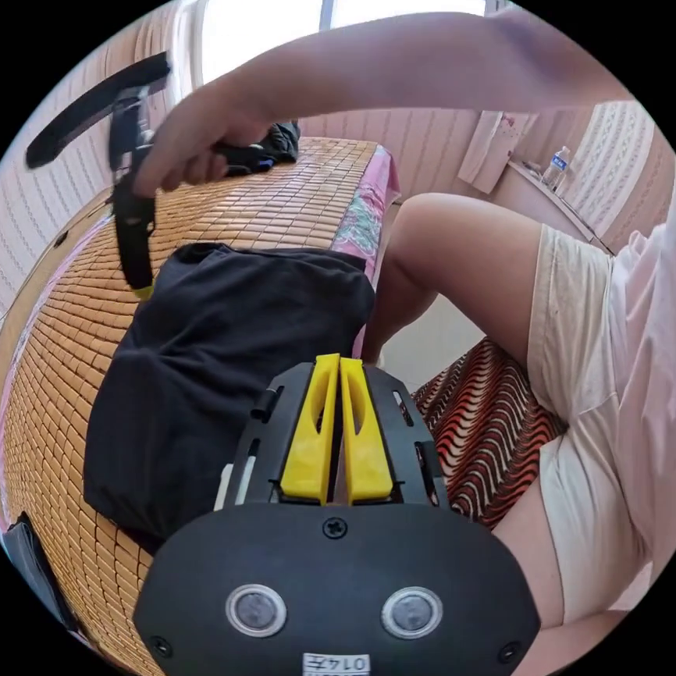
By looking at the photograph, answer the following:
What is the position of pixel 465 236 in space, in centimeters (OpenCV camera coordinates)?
(20.3, -16.6, 29.9)

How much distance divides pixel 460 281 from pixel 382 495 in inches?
13.72

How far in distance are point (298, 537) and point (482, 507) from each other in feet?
0.848

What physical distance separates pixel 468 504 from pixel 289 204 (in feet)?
1.985

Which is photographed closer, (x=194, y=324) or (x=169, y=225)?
(x=194, y=324)

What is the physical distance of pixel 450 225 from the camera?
0.318m

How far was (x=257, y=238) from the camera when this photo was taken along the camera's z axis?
0.364 meters

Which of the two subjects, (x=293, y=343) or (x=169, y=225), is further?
(x=169, y=225)

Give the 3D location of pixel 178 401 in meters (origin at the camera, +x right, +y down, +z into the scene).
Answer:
(-0.157, 0.059, 0.176)

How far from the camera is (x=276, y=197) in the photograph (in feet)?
1.482

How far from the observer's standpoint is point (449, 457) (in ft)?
0.861

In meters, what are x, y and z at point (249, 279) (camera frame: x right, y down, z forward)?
(-0.109, -0.072, 0.255)

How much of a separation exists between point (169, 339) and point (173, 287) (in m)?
0.069

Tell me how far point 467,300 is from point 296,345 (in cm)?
27.7

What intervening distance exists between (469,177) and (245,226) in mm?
1574

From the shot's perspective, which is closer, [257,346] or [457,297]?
[257,346]

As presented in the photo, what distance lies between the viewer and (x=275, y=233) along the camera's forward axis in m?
0.373

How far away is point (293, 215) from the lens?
1.335 feet

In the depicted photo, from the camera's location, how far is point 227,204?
1.439 feet

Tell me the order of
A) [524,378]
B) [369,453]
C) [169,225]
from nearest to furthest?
[369,453], [524,378], [169,225]

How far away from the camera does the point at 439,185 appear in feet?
4.403

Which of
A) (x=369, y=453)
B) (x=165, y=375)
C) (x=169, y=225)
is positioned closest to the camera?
(x=369, y=453)

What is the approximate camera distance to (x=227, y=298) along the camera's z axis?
0.796 feet
